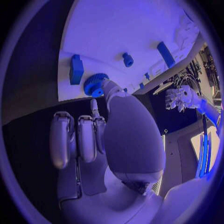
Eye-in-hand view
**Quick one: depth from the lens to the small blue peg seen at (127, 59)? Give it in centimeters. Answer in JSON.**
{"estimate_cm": 7.1}

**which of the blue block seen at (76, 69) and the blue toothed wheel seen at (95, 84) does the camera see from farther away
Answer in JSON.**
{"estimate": "blue toothed wheel"}

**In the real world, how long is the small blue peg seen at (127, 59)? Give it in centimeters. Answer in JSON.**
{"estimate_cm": 1.8}

